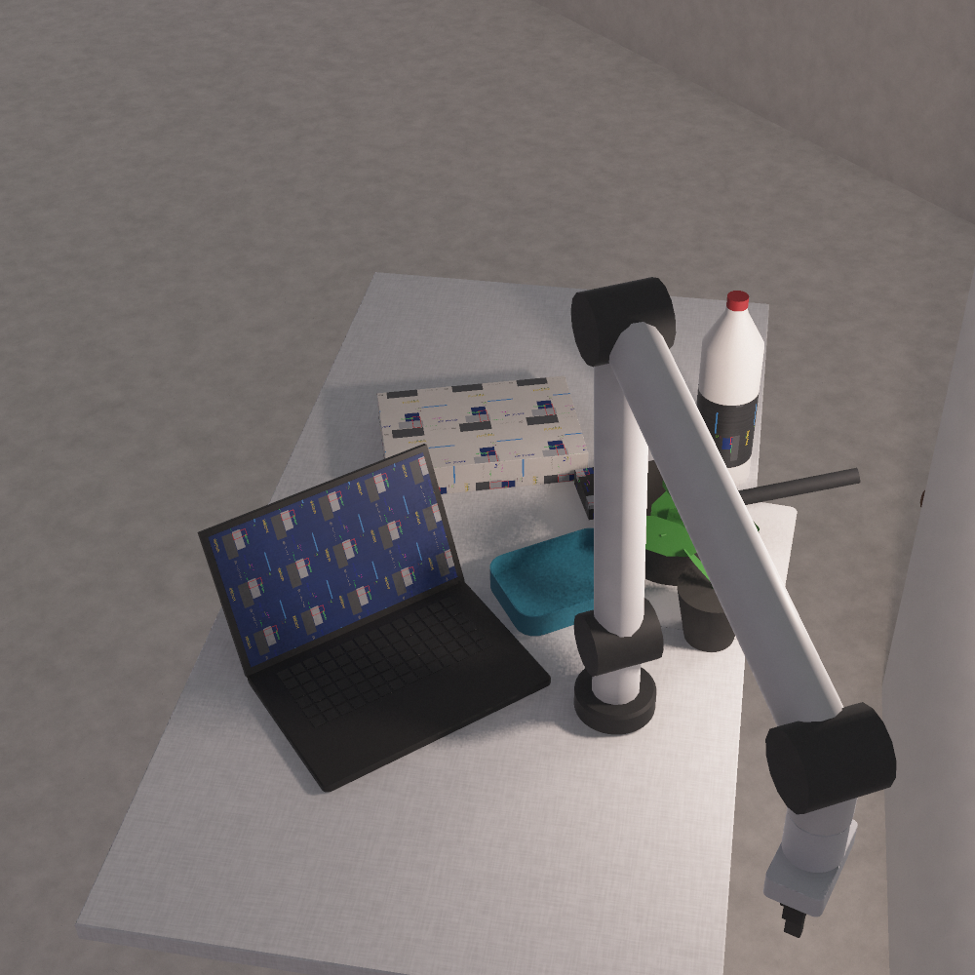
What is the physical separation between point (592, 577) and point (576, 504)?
16.3 cm

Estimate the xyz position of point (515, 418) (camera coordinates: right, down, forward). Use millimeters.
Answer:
(43, -106, 2275)

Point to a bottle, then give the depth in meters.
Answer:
[731, 383], 2.095 meters

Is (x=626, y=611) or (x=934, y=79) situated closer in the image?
(x=626, y=611)

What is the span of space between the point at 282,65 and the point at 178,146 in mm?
731

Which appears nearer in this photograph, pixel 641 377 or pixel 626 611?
pixel 641 377

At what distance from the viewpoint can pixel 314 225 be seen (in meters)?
4.75

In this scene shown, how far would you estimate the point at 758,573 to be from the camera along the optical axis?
1.37m

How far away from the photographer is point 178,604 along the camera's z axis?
3.41 metres

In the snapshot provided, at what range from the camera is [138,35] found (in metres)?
5.96

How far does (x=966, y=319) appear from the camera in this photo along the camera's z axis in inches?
99.61

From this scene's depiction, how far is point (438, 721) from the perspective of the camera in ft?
6.10

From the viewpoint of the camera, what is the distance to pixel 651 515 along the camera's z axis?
1.91 meters

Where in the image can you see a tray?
(546, 582)

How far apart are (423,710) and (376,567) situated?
0.22m

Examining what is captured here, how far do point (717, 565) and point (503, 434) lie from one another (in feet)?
2.92

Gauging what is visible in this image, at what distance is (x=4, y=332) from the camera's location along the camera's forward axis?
4.30 m

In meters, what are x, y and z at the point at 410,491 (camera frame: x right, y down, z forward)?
(-0.103, 0.006, 1.996)

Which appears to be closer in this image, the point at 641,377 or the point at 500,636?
the point at 641,377
